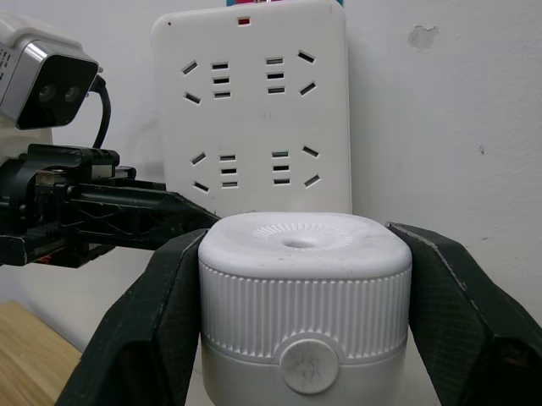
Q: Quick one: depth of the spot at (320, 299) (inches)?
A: 2.8 inches
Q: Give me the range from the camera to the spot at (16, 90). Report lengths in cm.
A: 13.8 centimeters
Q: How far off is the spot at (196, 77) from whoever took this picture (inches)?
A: 5.6 inches
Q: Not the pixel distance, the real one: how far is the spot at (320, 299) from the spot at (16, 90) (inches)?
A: 6.0 inches
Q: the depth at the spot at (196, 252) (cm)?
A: 8.6 centimeters
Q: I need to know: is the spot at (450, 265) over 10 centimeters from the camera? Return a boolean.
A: False
